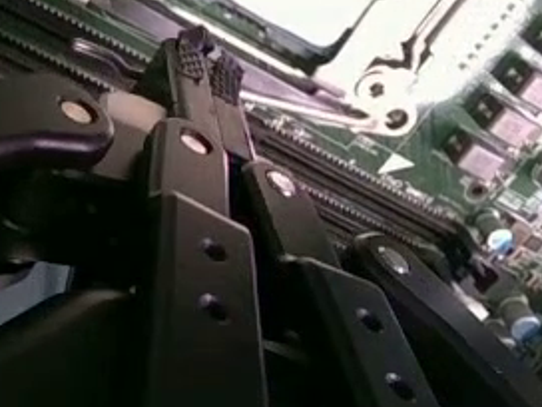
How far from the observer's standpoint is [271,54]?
17.3 centimetres

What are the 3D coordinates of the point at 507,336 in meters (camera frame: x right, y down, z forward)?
(0.062, 0.035, 0.229)

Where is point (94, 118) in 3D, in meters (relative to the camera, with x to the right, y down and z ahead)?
(-0.025, -0.012, 0.112)

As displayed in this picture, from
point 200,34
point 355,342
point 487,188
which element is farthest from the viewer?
point 487,188

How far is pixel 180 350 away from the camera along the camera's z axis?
7.8 centimetres

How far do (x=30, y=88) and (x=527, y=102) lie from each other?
0.12 meters

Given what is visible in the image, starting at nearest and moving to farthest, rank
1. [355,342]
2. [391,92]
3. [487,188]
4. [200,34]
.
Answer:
[355,342]
[200,34]
[391,92]
[487,188]

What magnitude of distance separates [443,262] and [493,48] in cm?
5.6

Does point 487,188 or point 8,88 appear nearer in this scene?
point 8,88

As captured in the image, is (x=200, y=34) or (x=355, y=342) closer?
(x=355, y=342)

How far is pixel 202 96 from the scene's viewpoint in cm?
14.2

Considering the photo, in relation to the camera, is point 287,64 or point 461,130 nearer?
point 287,64

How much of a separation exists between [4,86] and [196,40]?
58 millimetres

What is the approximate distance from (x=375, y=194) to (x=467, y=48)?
4.1 centimetres

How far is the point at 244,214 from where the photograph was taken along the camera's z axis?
0.12m

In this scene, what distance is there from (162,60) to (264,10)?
0.03m

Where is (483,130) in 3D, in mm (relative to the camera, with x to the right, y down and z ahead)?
(49, -18, 195)

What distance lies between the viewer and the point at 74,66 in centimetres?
16.7

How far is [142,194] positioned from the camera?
0.351 feet

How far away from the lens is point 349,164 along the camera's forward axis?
0.20 metres

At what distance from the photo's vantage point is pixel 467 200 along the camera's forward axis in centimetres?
21.1

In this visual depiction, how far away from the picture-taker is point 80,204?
0.358ft
